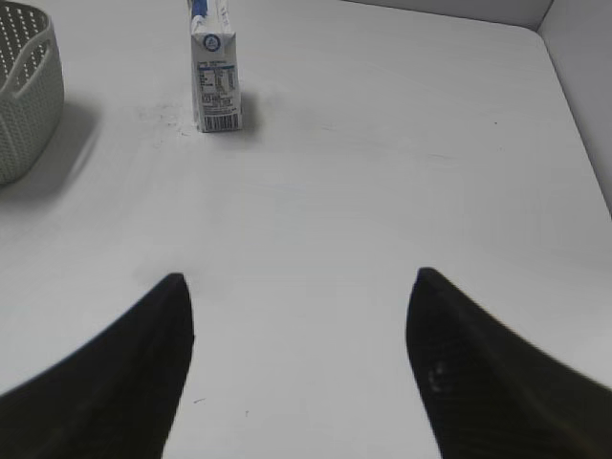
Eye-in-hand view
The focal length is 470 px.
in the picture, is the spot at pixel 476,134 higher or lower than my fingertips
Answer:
Higher.
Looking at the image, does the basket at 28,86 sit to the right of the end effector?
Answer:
no
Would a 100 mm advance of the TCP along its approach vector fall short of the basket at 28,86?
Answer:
yes
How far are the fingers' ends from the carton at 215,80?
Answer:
Approximately 33.0 cm.
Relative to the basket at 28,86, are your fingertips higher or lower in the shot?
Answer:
Lower.
